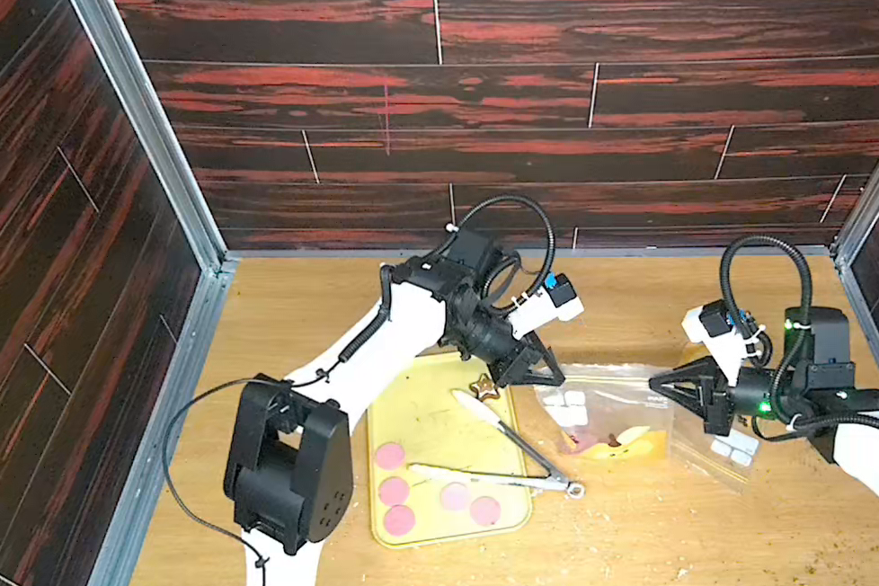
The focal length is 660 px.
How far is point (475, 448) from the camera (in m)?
0.979
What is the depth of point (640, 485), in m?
0.928
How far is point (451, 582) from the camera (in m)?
0.858
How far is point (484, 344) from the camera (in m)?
0.772
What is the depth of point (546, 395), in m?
0.851
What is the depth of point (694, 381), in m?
0.769
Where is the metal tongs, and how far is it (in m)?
(548, 479), 0.912 m
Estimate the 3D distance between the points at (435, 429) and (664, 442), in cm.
33.4
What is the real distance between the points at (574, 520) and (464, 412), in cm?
22.4
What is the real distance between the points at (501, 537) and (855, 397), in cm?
47.8
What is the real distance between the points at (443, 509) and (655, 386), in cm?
34.3
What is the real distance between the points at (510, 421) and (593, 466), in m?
0.140
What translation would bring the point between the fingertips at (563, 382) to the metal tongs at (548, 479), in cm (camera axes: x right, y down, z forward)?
-1.5, 14.1, 6.4
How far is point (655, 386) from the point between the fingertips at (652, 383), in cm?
0.7
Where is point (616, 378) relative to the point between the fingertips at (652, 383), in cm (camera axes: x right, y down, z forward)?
-4.4, -0.5, 0.3
